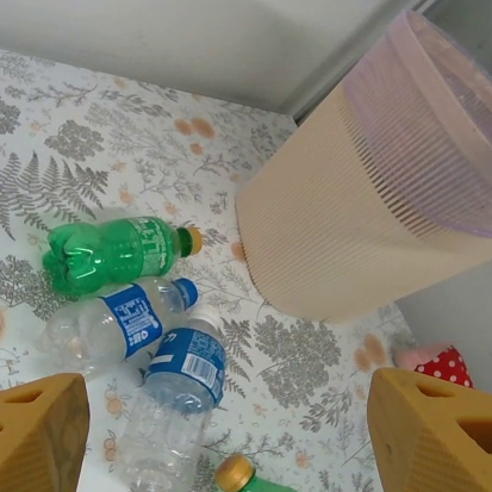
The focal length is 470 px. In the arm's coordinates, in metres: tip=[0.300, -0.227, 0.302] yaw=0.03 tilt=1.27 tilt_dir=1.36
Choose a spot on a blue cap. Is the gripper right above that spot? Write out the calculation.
Blue cap: pixel (188, 291)
Spot straight below the gripper: below the picture
Gap right in the picture ~ 0.138 m
Gap up in the picture ~ 0.217 m
Picture right, in the arm's axes = (cos(yaw), sin(yaw)) = (cos(0.03), sin(0.03)) = (1.000, 0.030)
Picture up, in the arm's axes = (-sin(yaw), cos(yaw)) = (-0.030, 1.000)
Move = gap right * picture right + gap up * picture up = 0.138 * (1.000, 0.030) + 0.217 * (-0.030, 1.000) = (0.131, 0.221) m
New position = tip + move = (0.300, -0.227) + (0.131, 0.221) = (0.431, -0.006) m
Length of the move = sqrt(0.131**2 + 0.221**2) = 0.257 m
Lined up (within 0.02 m)? 0.257 >= 0.02, so no
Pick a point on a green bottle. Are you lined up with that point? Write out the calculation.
Green bottle: pixel (238, 481)
Spot straight below the gripper: below the picture
Gap right in the picture ~ 0.194 m
Gap up in the picture ~ 0.059 m
Picture right, in the arm's axes = (cos(yaw), sin(yaw)) = (cos(0.03), sin(0.03)) = (1.000, 0.030)
Picture up, in the arm's axes = (-sin(yaw), cos(yaw)) = (-0.030, 1.000)
Move = gap right * picture right + gap up * picture up = 0.194 * (1.000, 0.030) + 0.059 * (-0.030, 1.000) = (0.192, 0.065) m
New position = tip + move = (0.300, -0.227) + (0.192, 0.065) = (0.492, -0.162) m
Length of the move = sqrt(0.192**2 + 0.065**2) = 0.203 m
Lined up (within 0.02 m)? 0.203 >= 0.02, so no
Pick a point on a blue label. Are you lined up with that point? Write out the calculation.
Blue label: pixel (191, 353)
Spot straight below the gripper: below the picture
Gap right in the picture ~ 0.131 m
Gap up in the picture ~ 0.143 m
Picture right, in the arm's axes = (cos(yaw), sin(yaw)) = (cos(0.03), sin(0.03)) = (1.000, 0.030)
Picture up, in the arm's axes = (-sin(yaw), cos(yaw)) = (-0.030, 1.000)
Move = gap right * picture right + gap up * picture up = 0.131 * (1.000, 0.030) + 0.143 * (-0.030, 1.000) = (0.127, 0.147) m
New position = tip + move = (0.300, -0.227) + (0.127, 0.147) = (0.427, -0.080) m
Length of the move = sqrt(0.127**2 + 0.147**2) = 0.194 m
Lined up (within 0.02 m)? 0.194 >= 0.02, so no
